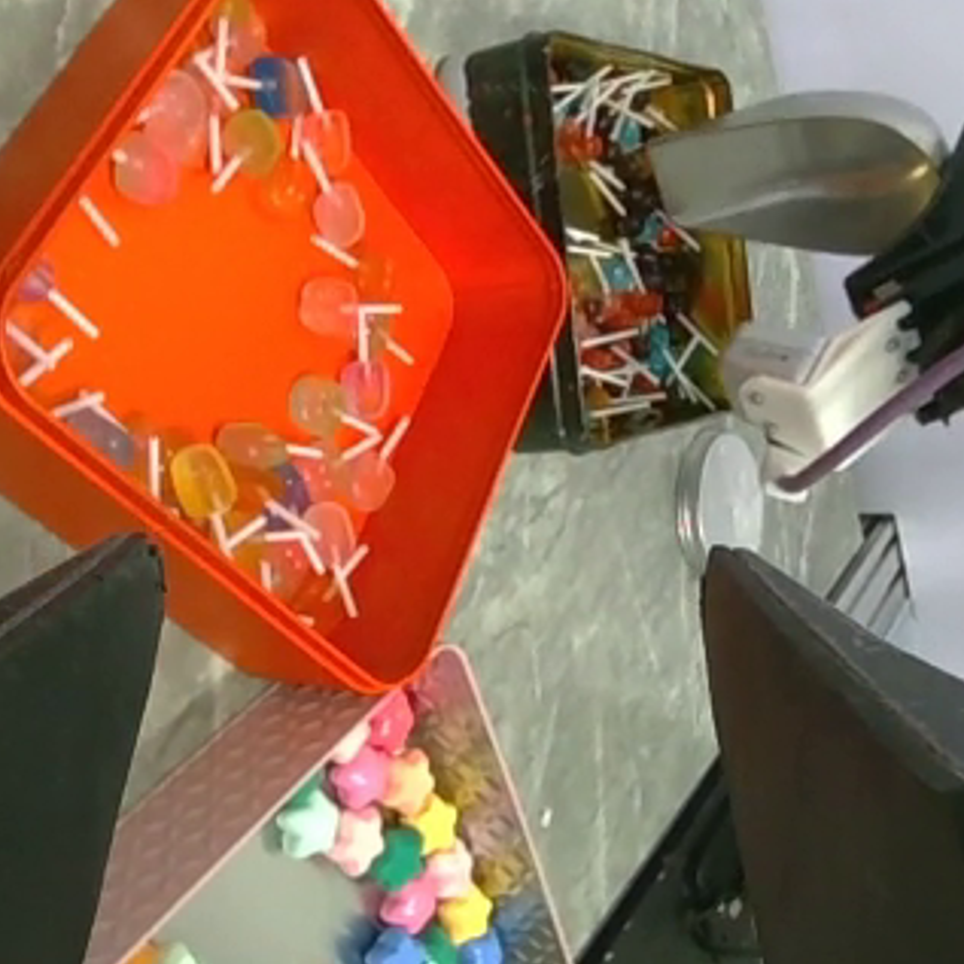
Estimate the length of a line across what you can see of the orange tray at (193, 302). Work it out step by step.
Physical size ≈ 19.3 cm
Edge pixels: (35, 110), (501, 467)
Size in the image = √((501 - 35)² + (467 - 110)²) = 587 px
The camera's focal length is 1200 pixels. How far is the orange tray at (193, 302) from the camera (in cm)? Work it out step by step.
Distance from the camera = focal length × physical size / size in the image = 1200 × 19.3 / 587 = 39.5 cm
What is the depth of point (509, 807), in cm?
43.9
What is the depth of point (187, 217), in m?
0.38
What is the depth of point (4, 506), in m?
0.33
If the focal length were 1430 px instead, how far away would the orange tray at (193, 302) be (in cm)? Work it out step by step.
Distance from the camera = focal length × physical size / size in the image = 1430 × 19.3 / 587 = 47.0 cm
